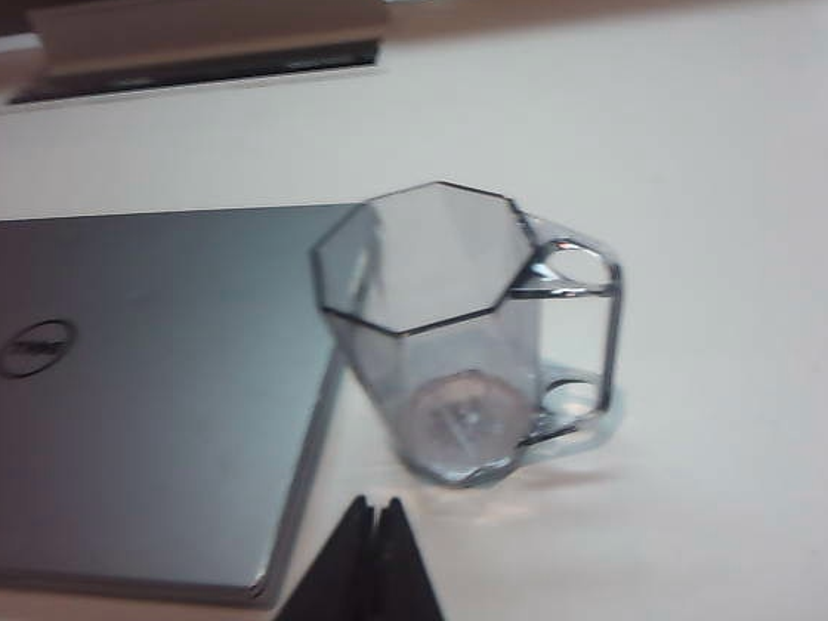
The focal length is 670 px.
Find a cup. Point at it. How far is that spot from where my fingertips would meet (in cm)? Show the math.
Where the fingertips would meet: pixel (378, 525), depth: about 9.6 cm
Cup: pixel (435, 274), depth: about 26.6 cm
Forward = object depth - fingertip depth = 26.6 - 9.6 = 17.0 cm
Right of the fingertips: about 0.6 cm
Down from the fingertips: about -3.3 cm
Distance = sqrt(forward^2 + right^2 + down^2) = sqrt(17.0^2 + 0.6^2 + (-3.3)^2) = 17.3 cm
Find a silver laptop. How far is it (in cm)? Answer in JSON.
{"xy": [148, 380], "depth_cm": 32.0}
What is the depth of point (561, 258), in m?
0.369
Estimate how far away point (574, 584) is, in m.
0.241
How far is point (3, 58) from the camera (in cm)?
74.9
